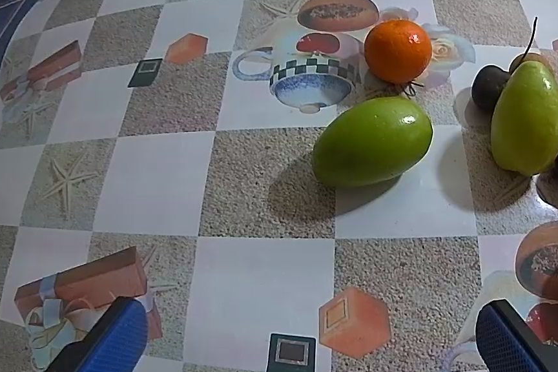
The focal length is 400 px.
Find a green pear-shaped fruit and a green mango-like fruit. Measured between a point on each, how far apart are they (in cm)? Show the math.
Green pear-shaped fruit: at (529, 117), depth ≈ 15.3 cm
Green mango-like fruit: at (378, 138), depth ≈ 16.4 cm
Offset across the image ≈ 6.8 cm
Depth offset = 16.4 − 15.3 = 1.1 cm
Distance = √(offset across the image² + depth offset²) = √(6.8² + 1.1²) = 6.9 cm
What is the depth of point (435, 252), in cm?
17.1
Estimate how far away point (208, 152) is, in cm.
21.0
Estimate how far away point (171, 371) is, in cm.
15.9
